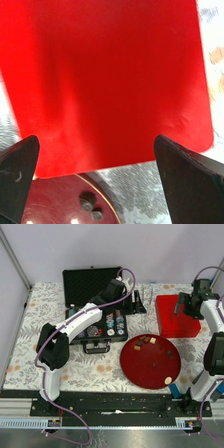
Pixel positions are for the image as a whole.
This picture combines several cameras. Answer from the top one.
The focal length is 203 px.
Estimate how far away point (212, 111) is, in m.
0.26
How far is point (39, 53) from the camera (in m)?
0.20
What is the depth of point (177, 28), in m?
0.18
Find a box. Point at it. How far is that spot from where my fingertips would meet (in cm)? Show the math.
Where the fingertips would meet: at (96, 139), depth ~ 14.9 cm
Box: at (98, 70), depth ~ 19.4 cm
Forward = object depth - fingertip depth = 19.4 - 14.9 = 4.5 cm
Right of the fingertips ~ 0.2 cm
Down from the fingertips ~ -6.1 cm
Total distance = sqrt(forward**2 + right**2 + down**2) = sqrt(4.5**2 + 0.2**2 + (-6.1)**2) = 7.6 cm
